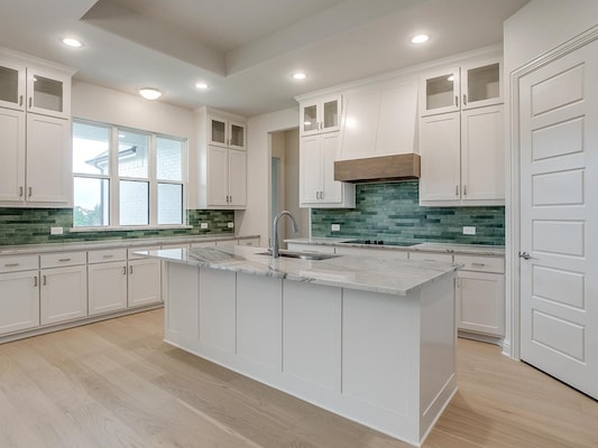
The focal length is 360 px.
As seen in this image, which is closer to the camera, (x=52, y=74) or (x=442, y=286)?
(x=442, y=286)

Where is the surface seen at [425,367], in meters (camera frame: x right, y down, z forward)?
(0.65, 0.75, 1.86)

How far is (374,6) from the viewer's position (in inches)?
114

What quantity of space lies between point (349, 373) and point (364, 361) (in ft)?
0.44

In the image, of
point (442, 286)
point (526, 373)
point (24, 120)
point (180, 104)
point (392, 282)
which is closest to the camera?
point (392, 282)

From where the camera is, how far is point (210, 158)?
5.29 metres

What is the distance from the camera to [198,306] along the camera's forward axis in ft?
9.58

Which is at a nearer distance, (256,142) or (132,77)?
(132,77)

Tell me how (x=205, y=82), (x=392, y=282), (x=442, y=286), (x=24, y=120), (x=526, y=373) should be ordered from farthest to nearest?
(x=205, y=82) > (x=24, y=120) > (x=526, y=373) > (x=442, y=286) > (x=392, y=282)

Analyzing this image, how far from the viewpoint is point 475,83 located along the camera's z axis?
3620 millimetres

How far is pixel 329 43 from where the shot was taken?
10.7 feet

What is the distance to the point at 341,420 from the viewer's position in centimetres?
202

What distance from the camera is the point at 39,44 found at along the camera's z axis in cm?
321

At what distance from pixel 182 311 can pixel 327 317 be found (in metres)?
1.54

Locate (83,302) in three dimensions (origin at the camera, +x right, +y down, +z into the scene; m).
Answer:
(-2.31, 0.85, 3.73)

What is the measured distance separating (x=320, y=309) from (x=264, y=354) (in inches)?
24.2

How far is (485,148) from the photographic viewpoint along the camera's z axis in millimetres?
3467

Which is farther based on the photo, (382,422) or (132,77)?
(132,77)

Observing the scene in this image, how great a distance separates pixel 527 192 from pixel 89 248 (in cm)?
416

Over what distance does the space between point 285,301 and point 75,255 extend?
104 inches

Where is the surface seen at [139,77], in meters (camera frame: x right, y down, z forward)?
(-1.81, -1.66, 3.99)

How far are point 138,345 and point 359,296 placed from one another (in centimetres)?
227

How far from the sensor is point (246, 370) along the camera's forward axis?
2.56 metres
